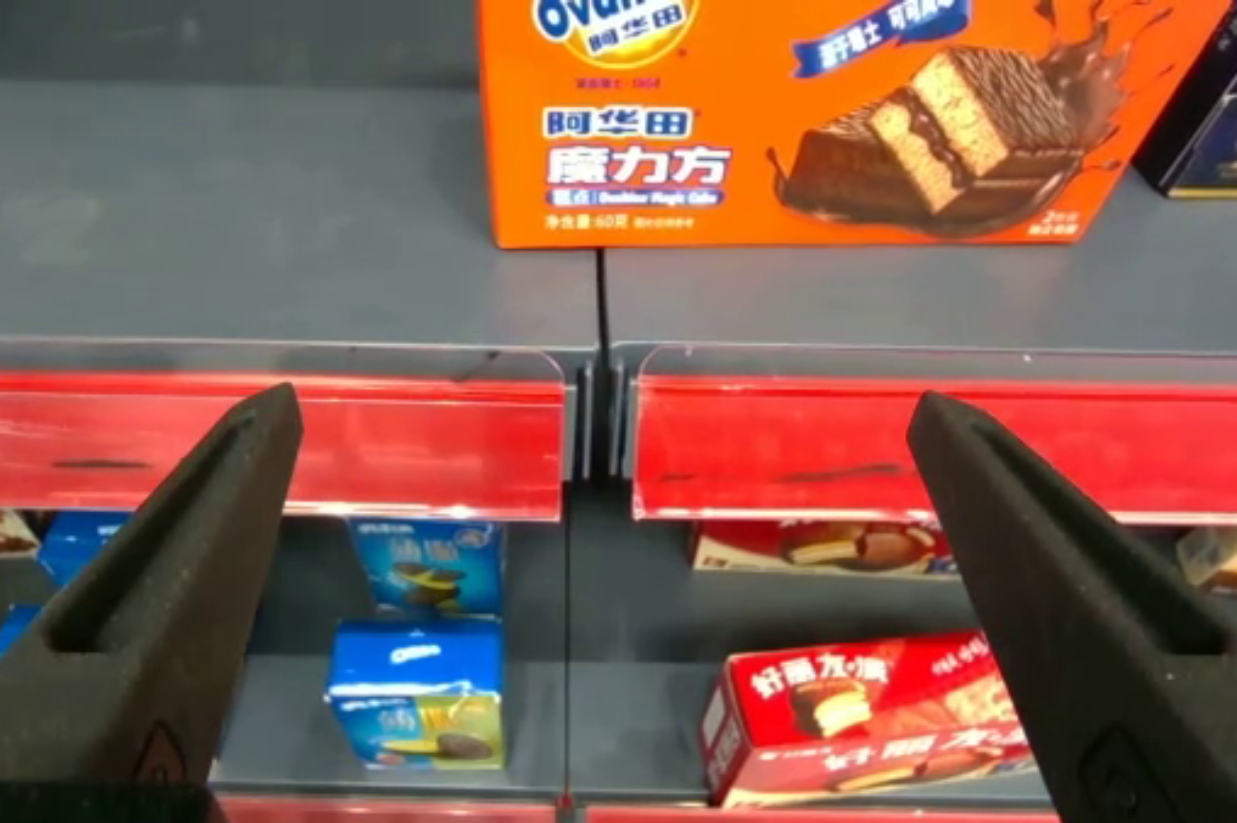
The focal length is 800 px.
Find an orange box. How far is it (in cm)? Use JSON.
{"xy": [790, 122], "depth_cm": 20.5}
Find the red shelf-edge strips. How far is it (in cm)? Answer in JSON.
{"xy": [364, 439], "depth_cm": 21.5}
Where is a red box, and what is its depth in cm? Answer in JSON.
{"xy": [877, 717], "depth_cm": 45.3}
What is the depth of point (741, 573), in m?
0.618
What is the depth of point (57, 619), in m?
0.076
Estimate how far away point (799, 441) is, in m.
0.214
